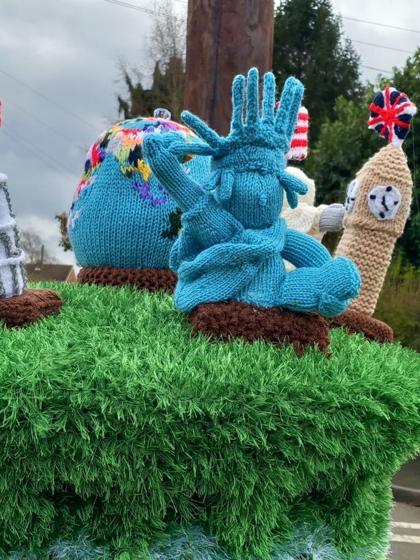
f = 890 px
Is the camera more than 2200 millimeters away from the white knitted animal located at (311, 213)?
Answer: no
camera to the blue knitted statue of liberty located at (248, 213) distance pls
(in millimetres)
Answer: 825 millimeters
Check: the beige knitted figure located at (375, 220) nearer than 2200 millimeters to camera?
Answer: yes
